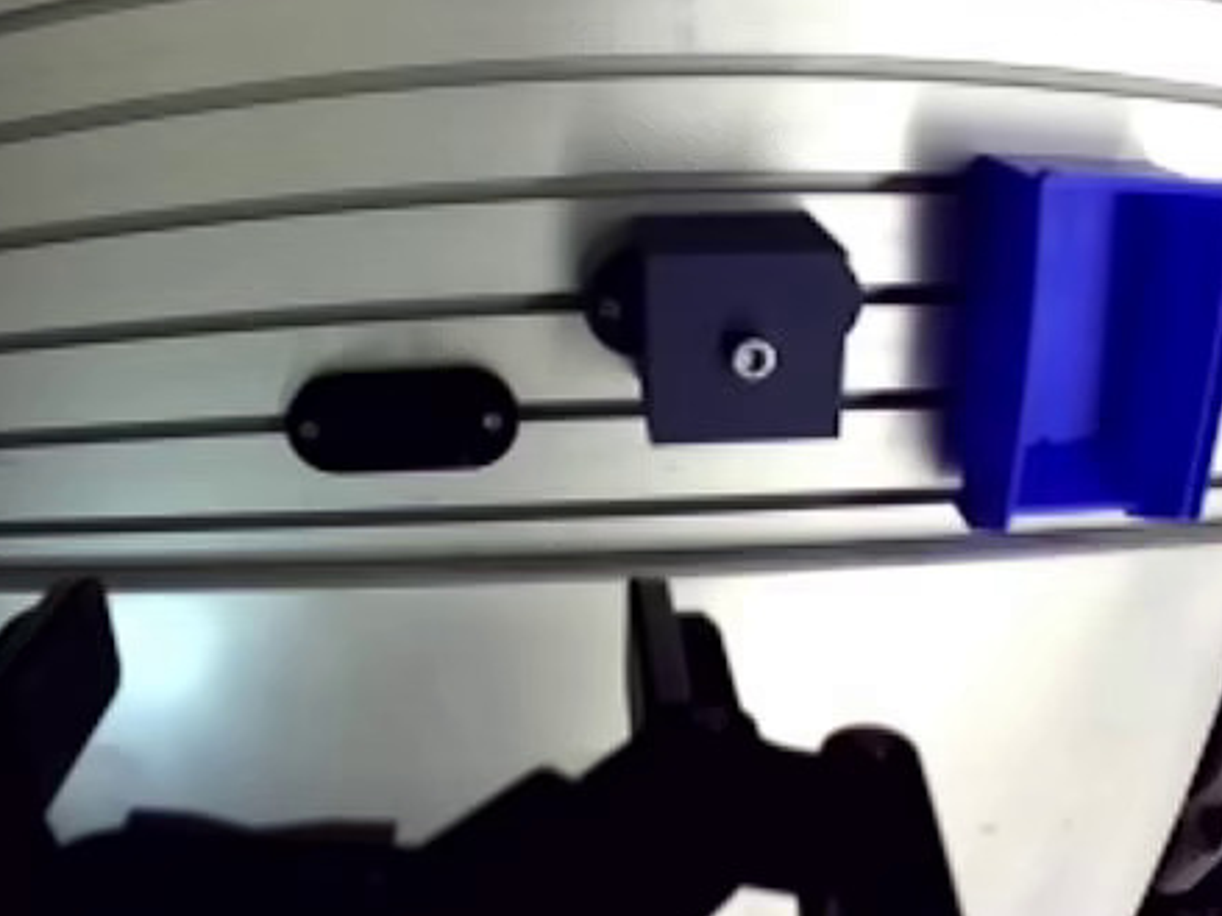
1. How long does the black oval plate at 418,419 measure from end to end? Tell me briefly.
From one end to the other, the black oval plate at 418,419 is roughly 10 cm.
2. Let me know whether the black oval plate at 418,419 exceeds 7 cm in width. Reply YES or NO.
NO
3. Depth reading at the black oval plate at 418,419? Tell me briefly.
The black oval plate at 418,419 appears at a camera distance of 46 cm.
